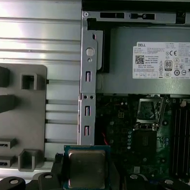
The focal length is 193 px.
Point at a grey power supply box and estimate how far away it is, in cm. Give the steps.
Location: (158, 59)
Edge pixels: (154, 93), (155, 27)
Span in pixels = sqrt((155 - 154)^2 + (93 - 27)^2) = 66 px
Physical span: about 7.7 cm
Distance from the camera = focal length * physical span / span in pixels = 193 * 7.7 / 66 = 22.5 cm
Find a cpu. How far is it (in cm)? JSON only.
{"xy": [86, 168], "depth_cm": 15.4}
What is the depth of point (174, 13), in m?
0.211
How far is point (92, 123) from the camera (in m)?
0.214
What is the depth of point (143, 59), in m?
0.224
